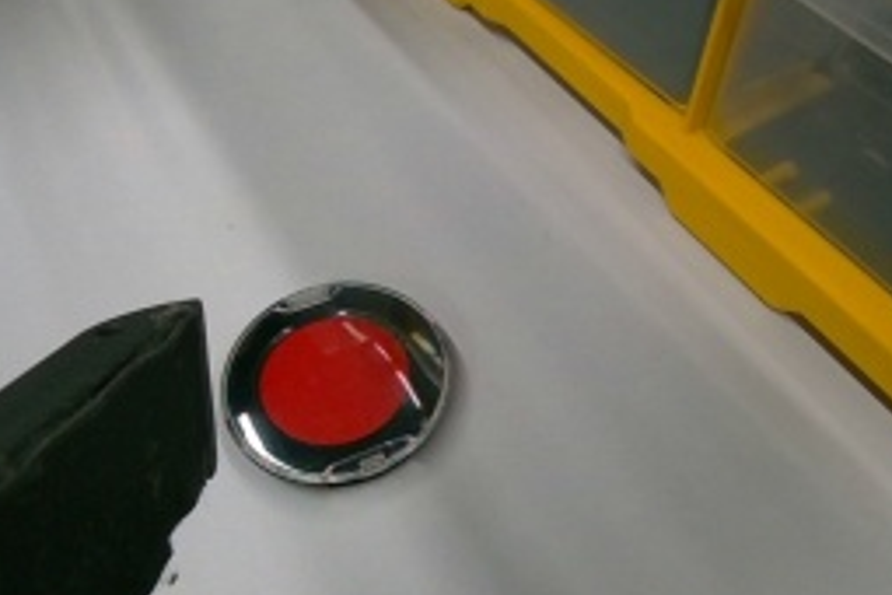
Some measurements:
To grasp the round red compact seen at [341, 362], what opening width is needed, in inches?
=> Approximately 2.4 inches
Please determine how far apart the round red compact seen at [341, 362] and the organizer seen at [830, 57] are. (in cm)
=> Approximately 15.4 centimeters
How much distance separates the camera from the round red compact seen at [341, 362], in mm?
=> Approximately 211 millimeters
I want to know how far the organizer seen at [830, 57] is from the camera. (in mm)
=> Approximately 198 millimeters
